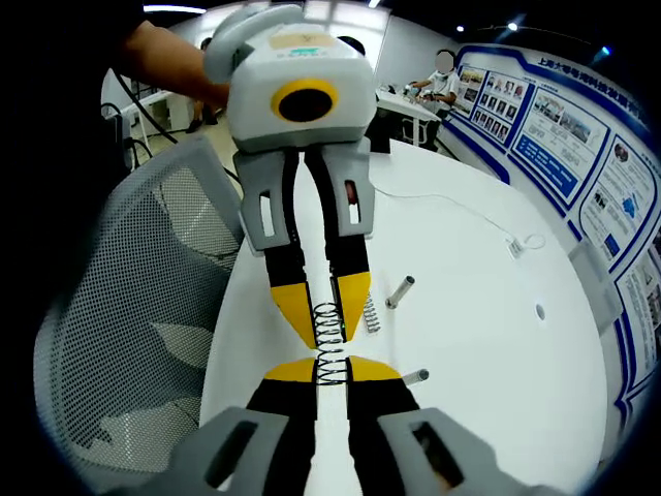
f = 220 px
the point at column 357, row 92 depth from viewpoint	3.0 in.
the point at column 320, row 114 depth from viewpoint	3.2 in.
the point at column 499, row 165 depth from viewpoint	83.8 in.
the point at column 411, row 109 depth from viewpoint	65.5 in.
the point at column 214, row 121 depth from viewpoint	105.0 in.
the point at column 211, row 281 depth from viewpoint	11.3 in.
